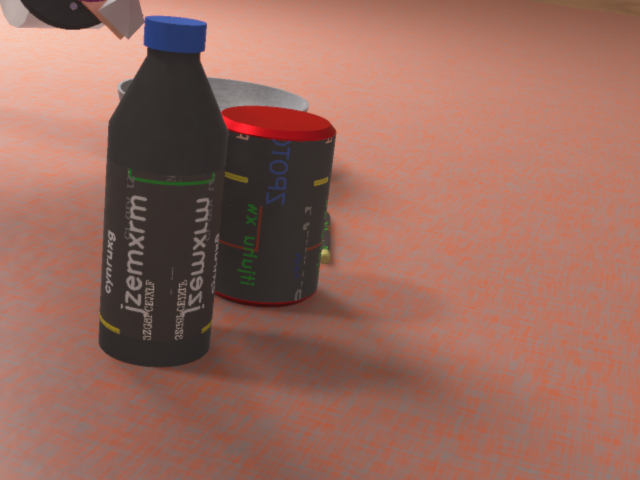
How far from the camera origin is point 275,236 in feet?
1.854

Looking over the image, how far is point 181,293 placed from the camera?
1.590 feet

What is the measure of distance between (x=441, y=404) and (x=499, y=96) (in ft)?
3.343

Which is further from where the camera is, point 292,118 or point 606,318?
point 606,318

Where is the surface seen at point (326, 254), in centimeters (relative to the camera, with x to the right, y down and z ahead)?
(0.4, 1.0, 66.5)

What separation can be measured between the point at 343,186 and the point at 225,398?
418 millimetres

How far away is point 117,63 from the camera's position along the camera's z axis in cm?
133.0

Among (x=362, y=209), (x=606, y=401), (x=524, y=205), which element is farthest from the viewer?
(x=524, y=205)

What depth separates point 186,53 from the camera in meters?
0.461

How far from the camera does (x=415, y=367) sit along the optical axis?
529mm

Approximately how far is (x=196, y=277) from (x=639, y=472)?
233 mm

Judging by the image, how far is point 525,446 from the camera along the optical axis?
461mm

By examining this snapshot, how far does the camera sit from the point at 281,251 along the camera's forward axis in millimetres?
569

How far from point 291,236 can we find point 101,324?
0.126 m

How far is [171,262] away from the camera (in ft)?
1.563

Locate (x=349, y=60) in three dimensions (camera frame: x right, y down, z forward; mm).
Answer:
(50, -302, 1619)

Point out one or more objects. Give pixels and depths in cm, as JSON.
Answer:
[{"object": "pencil", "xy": [326, 241], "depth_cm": 69.2}, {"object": "can", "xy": [273, 205], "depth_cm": 55.8}]

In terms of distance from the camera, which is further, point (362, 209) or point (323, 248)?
point (362, 209)
